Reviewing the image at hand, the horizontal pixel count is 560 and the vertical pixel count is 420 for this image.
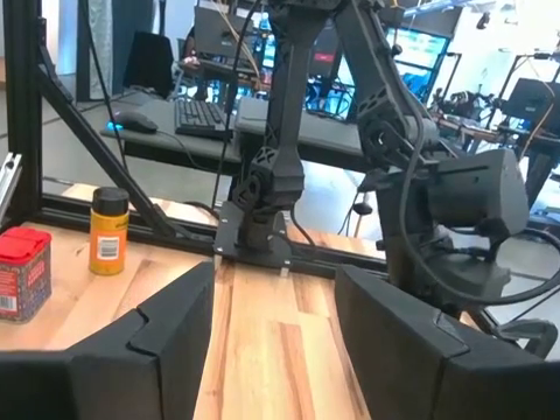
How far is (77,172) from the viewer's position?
2.758m

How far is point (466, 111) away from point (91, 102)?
456.7cm

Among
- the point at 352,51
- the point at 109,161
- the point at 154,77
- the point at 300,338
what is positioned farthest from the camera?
the point at 154,77

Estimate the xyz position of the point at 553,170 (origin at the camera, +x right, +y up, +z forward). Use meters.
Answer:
(2.672, 0.382, 3.932)

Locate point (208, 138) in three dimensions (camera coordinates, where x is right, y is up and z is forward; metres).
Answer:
(-0.198, 0.196, 1.028)

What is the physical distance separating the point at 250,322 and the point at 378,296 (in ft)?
1.375

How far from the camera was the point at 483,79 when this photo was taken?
14.733ft

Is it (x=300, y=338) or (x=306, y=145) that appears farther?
(x=306, y=145)

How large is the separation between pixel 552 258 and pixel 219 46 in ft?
11.665

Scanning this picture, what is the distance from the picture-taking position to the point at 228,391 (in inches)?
14.68

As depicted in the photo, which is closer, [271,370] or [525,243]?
[271,370]

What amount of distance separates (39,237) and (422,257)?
40.6cm

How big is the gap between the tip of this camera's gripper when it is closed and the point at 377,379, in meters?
0.038

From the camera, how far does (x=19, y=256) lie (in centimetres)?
35.4

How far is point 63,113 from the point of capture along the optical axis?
50.0cm

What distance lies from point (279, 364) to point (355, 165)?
66.7 centimetres

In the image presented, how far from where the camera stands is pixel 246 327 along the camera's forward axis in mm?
468

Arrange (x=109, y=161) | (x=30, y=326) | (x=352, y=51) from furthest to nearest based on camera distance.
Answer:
(x=109, y=161), (x=352, y=51), (x=30, y=326)

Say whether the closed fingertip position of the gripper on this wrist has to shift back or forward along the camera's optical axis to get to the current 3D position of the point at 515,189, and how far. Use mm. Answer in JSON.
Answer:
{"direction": "forward", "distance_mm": 243}

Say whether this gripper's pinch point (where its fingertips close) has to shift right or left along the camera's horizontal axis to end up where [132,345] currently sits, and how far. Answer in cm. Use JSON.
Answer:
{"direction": "left", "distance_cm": 2.5}

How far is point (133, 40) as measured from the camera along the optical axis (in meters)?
4.311

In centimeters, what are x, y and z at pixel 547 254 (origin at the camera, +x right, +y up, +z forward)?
(246.8, -41.8, 370.1)

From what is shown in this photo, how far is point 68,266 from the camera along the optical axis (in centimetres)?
48.4

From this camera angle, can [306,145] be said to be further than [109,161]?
Yes

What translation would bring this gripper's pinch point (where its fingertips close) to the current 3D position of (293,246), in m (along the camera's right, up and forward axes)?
(0.020, -0.044, 0.540)

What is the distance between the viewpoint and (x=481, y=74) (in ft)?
14.750

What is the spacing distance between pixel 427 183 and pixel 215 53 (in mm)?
3322
